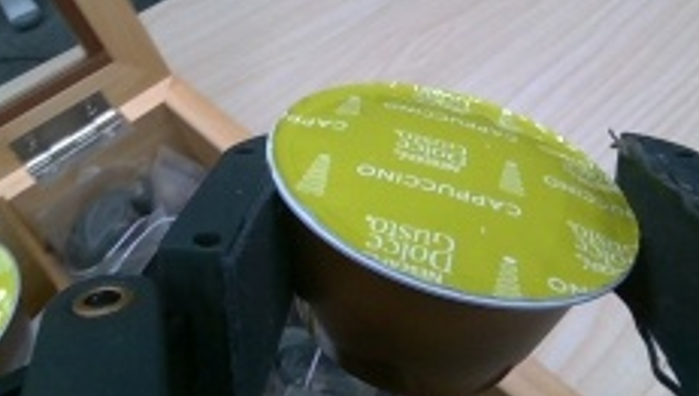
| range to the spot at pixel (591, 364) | 250 mm. |
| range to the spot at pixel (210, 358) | 75 mm. |
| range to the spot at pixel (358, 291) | 81 mm. |
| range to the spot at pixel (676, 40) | 355 mm. |
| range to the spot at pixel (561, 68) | 354 mm. |
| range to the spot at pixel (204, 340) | 75 mm. |
